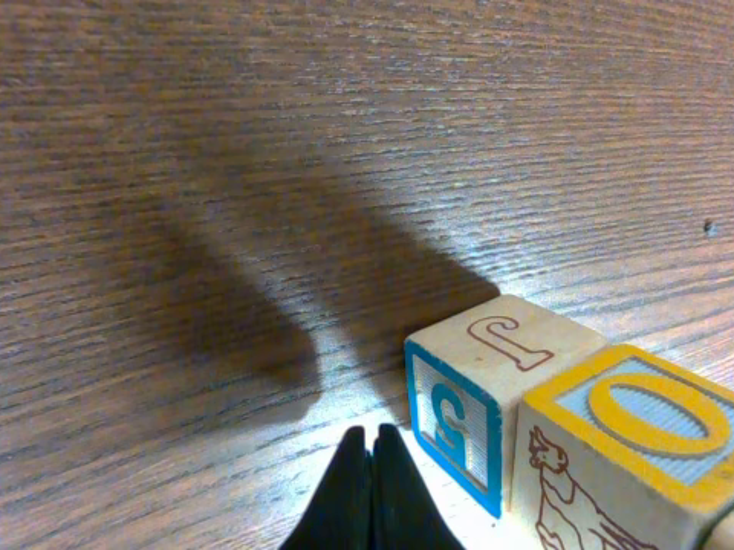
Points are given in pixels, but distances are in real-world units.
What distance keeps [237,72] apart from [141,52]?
0.045 feet

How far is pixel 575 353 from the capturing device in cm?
9.4

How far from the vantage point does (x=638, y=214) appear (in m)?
0.14

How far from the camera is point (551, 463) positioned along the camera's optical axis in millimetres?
81

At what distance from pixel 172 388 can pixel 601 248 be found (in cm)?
11.4

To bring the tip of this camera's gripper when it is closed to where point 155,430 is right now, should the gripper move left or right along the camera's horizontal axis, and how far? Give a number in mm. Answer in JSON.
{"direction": "left", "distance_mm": 38}

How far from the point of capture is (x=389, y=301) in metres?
0.10

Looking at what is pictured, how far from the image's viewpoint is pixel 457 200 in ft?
0.35

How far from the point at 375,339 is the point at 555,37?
0.08 m

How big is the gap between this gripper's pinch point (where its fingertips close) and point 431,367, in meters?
0.02

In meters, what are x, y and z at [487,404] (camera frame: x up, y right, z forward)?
(-0.023, 0.022, 0.088)

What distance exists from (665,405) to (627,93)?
82 millimetres

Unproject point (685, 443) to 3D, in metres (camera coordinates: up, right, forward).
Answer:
(-0.025, 0.047, 0.072)

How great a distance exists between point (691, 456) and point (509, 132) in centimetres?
7.1

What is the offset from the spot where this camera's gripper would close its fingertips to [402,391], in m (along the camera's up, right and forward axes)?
(0.007, 0.008, 0.020)

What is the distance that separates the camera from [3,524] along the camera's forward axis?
0.08 meters

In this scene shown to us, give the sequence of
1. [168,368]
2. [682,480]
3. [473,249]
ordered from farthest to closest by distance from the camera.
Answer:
[473,249] → [168,368] → [682,480]

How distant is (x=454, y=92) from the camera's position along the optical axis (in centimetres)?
9.8

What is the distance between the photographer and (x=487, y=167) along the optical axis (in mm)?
108

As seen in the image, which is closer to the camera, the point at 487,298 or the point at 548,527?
the point at 548,527

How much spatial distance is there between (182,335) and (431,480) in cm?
7.8

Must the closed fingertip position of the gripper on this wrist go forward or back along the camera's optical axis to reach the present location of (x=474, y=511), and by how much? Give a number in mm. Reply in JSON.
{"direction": "forward", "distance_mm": 47}

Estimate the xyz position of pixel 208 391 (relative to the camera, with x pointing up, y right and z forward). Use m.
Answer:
(-0.021, -0.029, 0.091)

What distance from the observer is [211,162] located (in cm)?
8.0

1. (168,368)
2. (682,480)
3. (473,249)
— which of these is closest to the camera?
(682,480)

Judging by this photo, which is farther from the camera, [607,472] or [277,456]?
[277,456]
